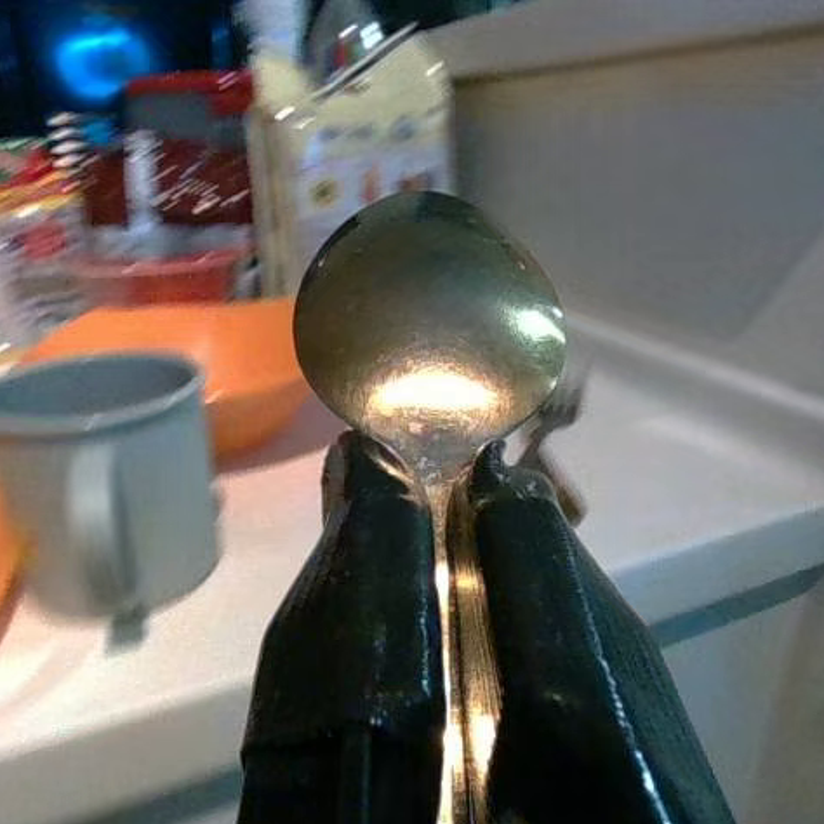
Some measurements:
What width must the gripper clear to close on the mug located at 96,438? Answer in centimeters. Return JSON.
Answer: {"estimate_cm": 7.5}
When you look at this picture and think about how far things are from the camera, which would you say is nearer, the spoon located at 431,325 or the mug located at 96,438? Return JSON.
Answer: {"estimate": "spoon"}
